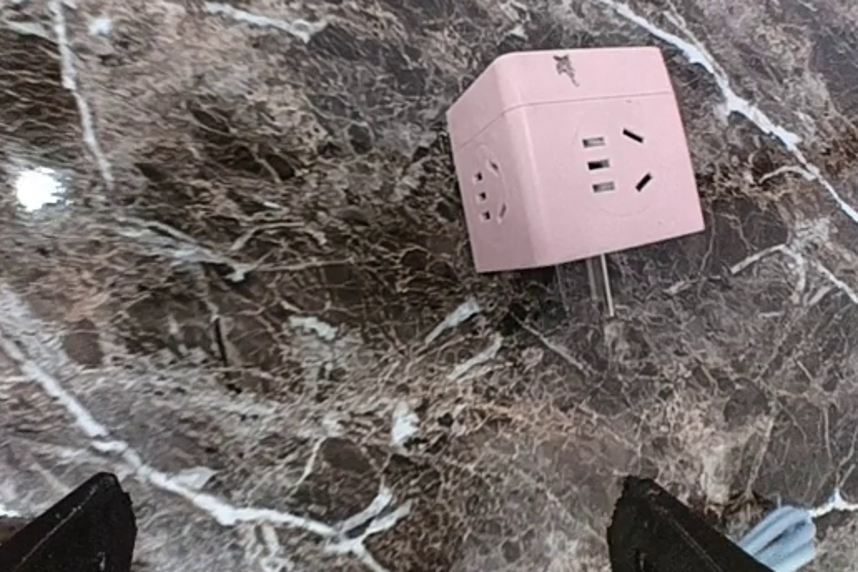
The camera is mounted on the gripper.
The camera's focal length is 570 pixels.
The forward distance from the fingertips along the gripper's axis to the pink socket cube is 8.1 cm.
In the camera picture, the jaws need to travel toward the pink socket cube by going up.
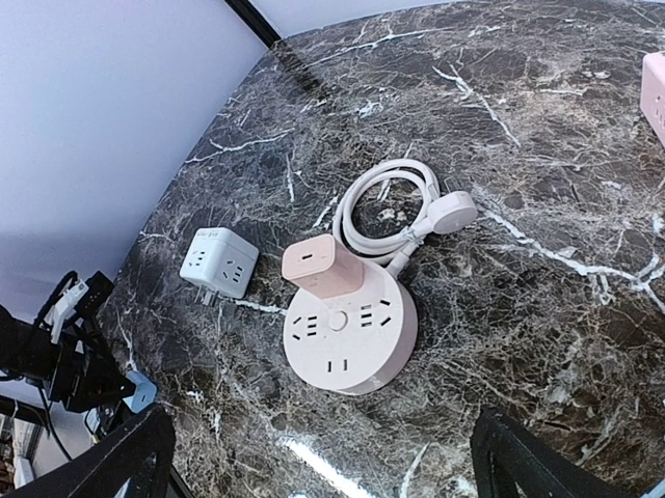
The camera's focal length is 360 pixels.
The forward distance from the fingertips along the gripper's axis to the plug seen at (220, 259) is 23.8 cm.
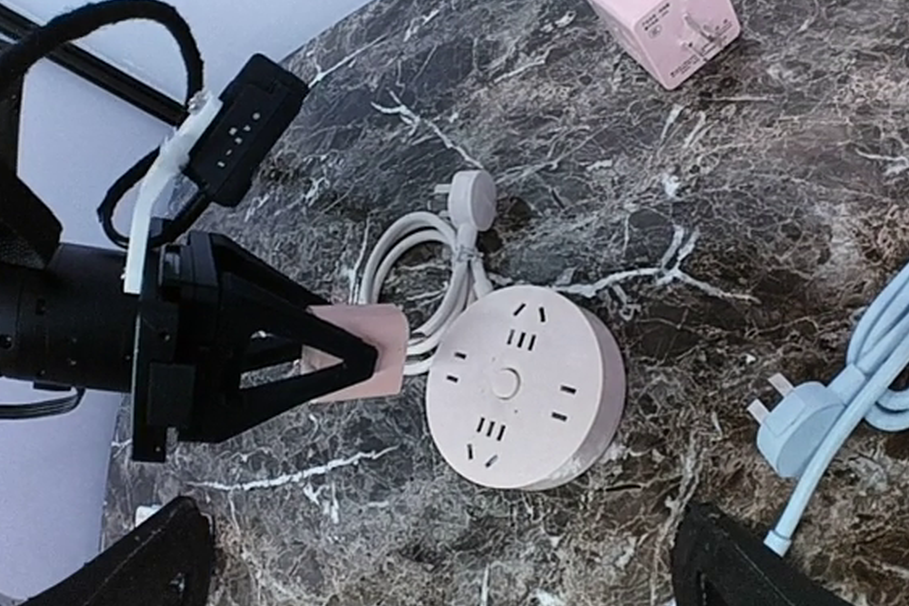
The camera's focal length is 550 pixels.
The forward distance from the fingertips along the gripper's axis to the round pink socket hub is 14.3 cm.
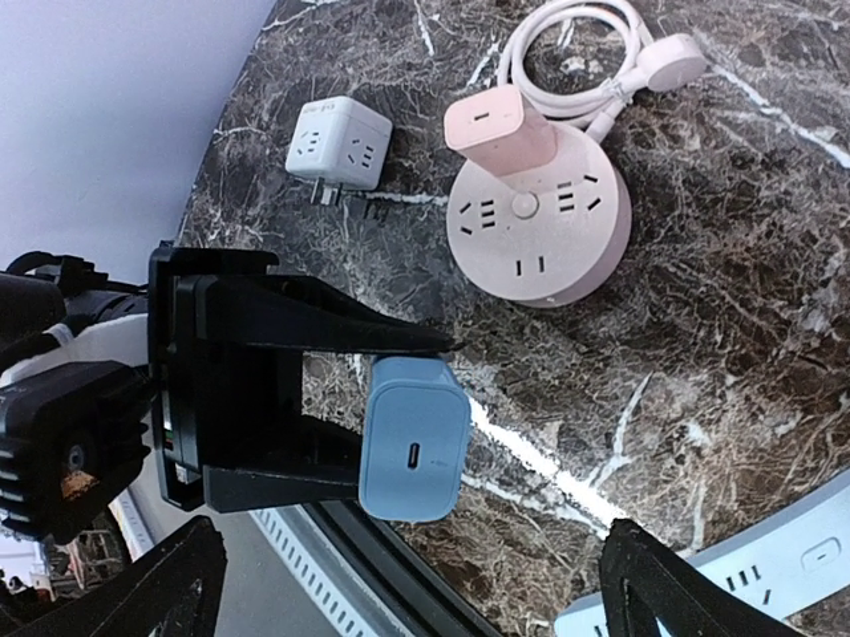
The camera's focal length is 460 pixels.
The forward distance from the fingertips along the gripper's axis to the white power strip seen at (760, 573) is 1.3 cm.
